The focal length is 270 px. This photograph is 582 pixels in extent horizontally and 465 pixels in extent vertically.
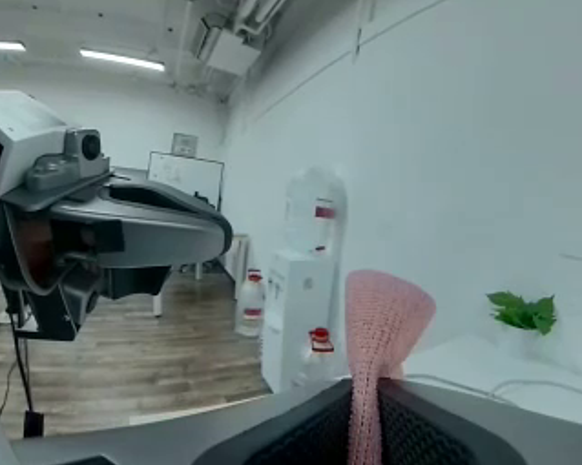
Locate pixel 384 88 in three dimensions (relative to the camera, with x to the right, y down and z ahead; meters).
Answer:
(0.426, -0.729, 1.243)

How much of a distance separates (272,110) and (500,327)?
2743 mm

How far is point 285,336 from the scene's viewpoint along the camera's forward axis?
4.734 ft

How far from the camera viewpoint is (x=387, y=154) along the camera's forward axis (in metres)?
1.193

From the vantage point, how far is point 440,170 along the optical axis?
2.988ft

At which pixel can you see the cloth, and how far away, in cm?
[374,374], 9.7 cm

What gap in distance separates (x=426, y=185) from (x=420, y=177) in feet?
0.150

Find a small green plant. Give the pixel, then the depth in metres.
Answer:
(524,312), 0.533 metres

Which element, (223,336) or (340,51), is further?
(223,336)

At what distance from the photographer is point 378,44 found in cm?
131.2

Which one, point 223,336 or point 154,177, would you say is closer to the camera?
point 223,336

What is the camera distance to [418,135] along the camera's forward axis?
1022 millimetres

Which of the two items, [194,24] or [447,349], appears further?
[194,24]

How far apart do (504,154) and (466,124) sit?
19.8 centimetres

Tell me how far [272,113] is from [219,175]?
7.088ft

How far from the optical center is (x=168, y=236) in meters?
0.154

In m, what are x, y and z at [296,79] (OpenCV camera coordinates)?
(-0.007, -1.324, 2.292)

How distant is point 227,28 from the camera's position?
2.700m

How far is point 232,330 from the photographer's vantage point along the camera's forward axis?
2430 mm
